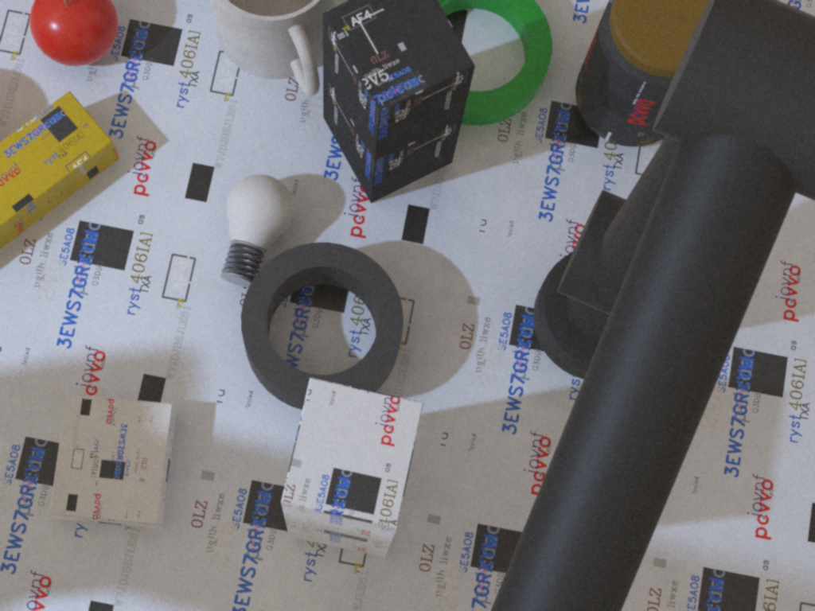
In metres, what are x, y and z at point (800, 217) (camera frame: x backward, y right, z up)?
(-1.146, 0.289, 0.065)

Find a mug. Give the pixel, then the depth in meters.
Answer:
(274,37), 1.078 meters

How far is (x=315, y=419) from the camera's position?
889mm

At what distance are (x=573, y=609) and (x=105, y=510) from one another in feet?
1.50

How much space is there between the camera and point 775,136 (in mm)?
639

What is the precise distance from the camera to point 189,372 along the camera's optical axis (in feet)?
3.59

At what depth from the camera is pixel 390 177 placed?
1.09m

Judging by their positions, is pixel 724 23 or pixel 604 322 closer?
pixel 724 23

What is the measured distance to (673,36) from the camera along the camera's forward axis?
40.09 inches

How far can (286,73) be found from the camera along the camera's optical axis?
3.750 feet

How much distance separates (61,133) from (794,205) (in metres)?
0.53

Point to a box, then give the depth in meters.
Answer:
(394, 89), 0.957 meters

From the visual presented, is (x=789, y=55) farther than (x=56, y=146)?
No

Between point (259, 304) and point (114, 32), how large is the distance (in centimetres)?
23.2

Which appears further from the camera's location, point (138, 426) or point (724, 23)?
point (138, 426)

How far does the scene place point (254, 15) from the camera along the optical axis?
1.05m

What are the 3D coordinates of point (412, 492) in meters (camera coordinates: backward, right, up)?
(-1.083, 0.004, -0.130)

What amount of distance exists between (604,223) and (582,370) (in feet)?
0.54

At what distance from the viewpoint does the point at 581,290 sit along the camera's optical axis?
96.1 centimetres
